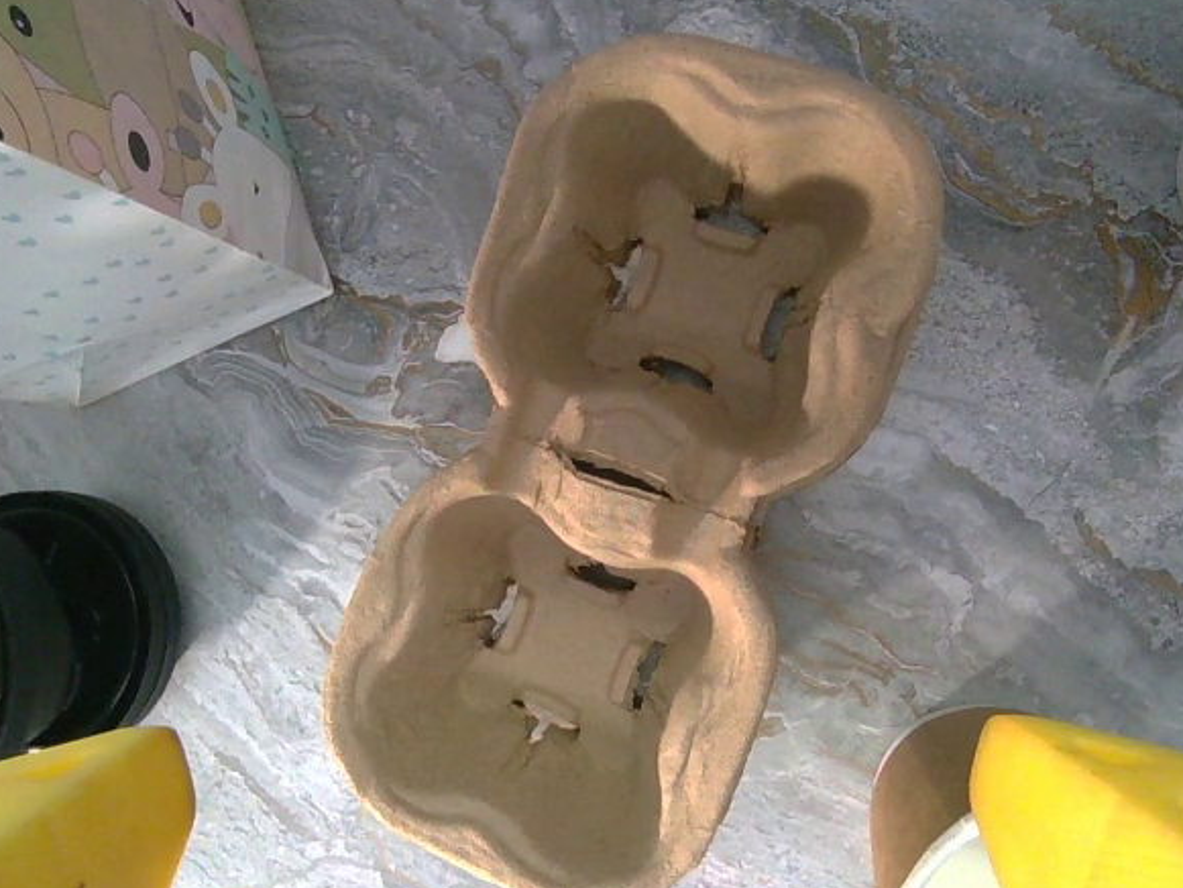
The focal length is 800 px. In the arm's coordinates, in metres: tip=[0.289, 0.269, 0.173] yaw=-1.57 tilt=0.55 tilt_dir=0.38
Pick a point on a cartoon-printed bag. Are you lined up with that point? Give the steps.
Cartoon-printed bag: at (117, 225)
Going straight down, the gripper lands at: (684, 618)
Gap right in the picture ≈ -0.121 m
Gap up in the picture ≈ 0.097 m
Picture right, in the arm's axes = (cos(yaw), sin(yaw)) = (cos(-1.57), sin(-1.57)) = (0.001, -1.000)
Picture up, in the arm's axes = (-sin(yaw), cos(yaw)) = (1.000, 0.001)
Move = gap right × picture right + gap up × picture up = -0.121 × (0.001, -1.000) + 0.097 × (1.000, 0.001) = (0.097, 0.121) m
Goal = tip + move = (0.289, 0.269) + (0.097, 0.121) = (0.386, 0.390) m
Length of the move = √(0.097² + 0.121²) = 0.155 m
Lined up (within 0.02 m)? 0.155 ≥ 0.02, so no
